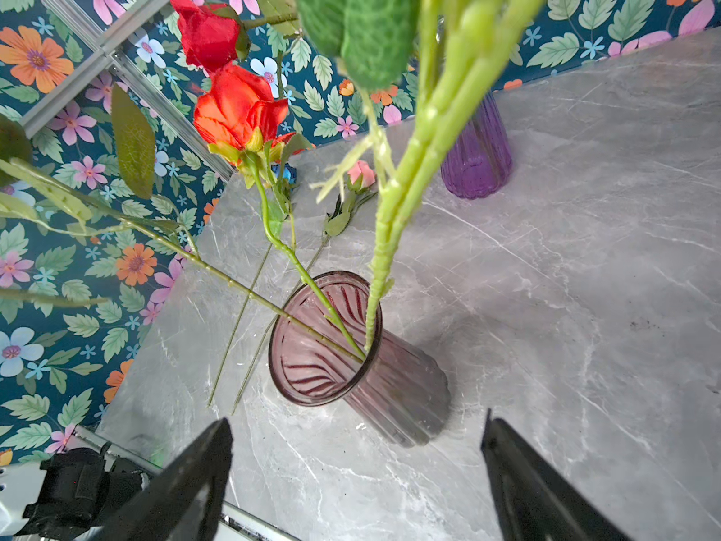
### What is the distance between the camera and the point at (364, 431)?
around 15.4 inches

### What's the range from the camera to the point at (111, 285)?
around 29.2 inches

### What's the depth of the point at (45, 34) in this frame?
around 24.9 inches

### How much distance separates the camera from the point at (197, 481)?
around 3.2 inches

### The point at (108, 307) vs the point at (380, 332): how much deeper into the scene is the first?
around 20.9 inches

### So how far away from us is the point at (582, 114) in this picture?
around 18.5 inches

